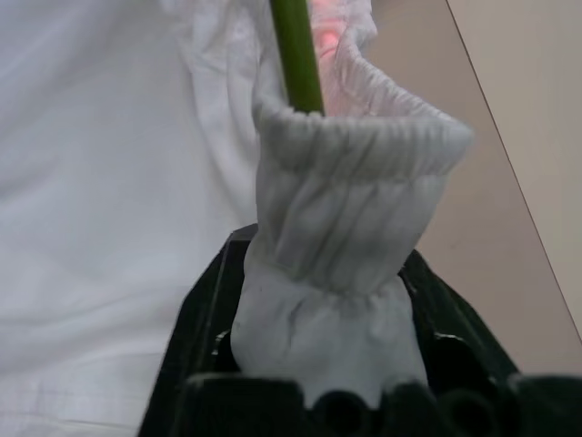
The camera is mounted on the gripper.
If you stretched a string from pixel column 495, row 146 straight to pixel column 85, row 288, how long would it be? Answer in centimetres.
Around 28 cm.
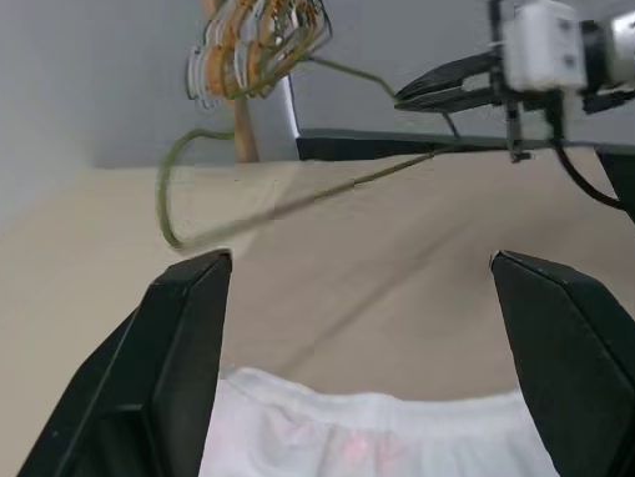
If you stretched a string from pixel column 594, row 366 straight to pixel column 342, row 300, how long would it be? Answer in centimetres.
Around 37 cm.
